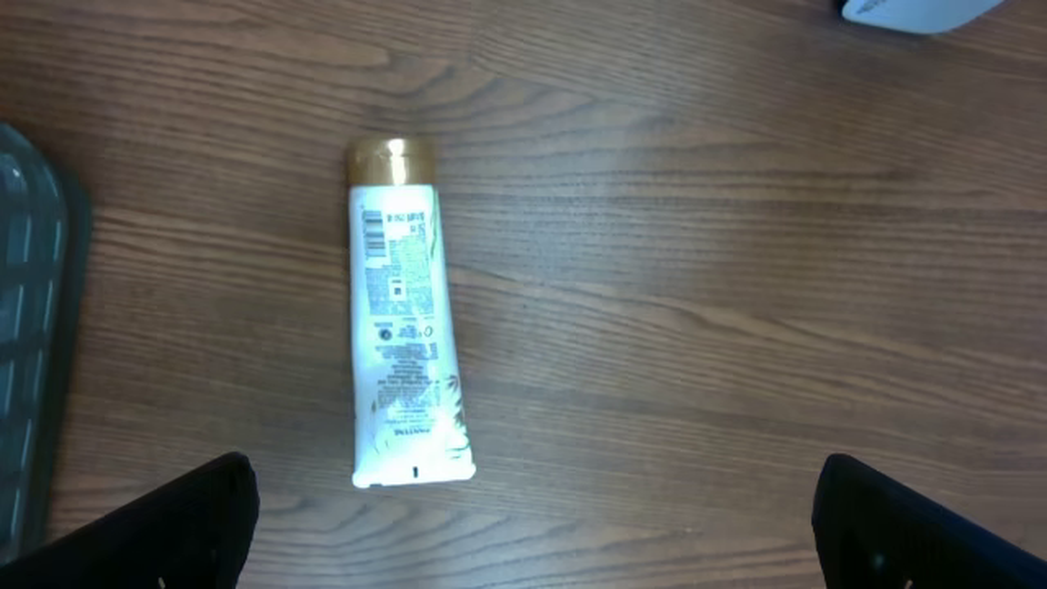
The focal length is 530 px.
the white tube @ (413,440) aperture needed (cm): 6
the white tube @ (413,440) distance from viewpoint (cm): 33
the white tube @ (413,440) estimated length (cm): 21
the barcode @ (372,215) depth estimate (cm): 29
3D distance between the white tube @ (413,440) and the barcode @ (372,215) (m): 0.14
